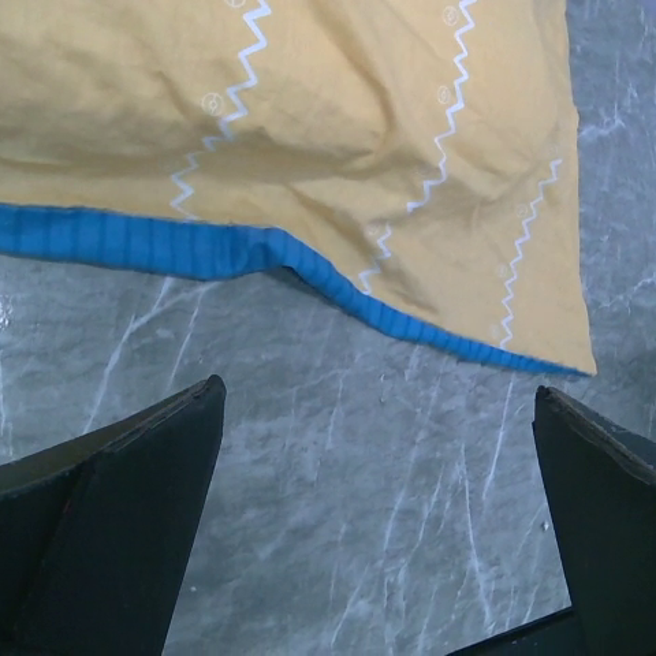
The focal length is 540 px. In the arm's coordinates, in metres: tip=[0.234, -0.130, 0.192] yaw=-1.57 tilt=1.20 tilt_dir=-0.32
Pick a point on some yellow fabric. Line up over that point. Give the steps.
Yellow fabric: pixel (399, 130)
Where the gripper would land: (178, 415)
Gap right in the picture ≈ 0.082 m
Gap up in the picture ≈ 0.163 m
Picture right, in the arm's axes = (cos(yaw), sin(yaw)) = (cos(-1.57), sin(-1.57)) = (0.001, -1.000)
Picture up, in the arm's axes = (-sin(yaw), cos(yaw)) = (1.000, 0.001)
Move = gap right × picture right + gap up × picture up = 0.082 × (0.001, -1.000) + 0.163 × (1.000, 0.001) = (0.163, -0.082) m
New position = tip + move = (0.234, -0.130) + (0.163, -0.082) = (0.397, -0.212) m
Length of the move = √(0.163² + (-0.082)²) = 0.182 m
Lined up before moving (within 0.02 m)? 0.182 ≥ 0.02, so no
